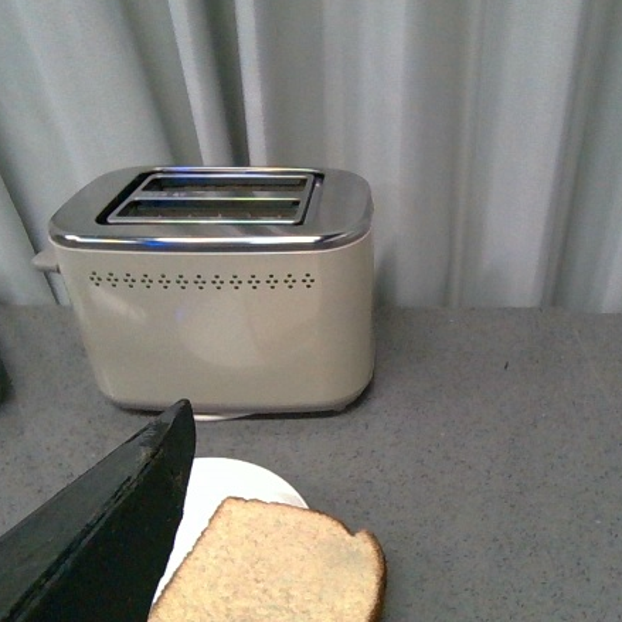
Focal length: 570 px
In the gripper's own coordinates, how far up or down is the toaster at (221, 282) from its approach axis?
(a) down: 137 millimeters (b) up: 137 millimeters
a
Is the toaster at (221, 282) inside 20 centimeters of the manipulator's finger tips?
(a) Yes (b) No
b
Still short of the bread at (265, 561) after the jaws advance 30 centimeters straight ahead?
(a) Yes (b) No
b
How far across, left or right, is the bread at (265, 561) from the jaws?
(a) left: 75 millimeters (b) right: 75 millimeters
a
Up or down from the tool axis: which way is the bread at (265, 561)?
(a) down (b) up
a
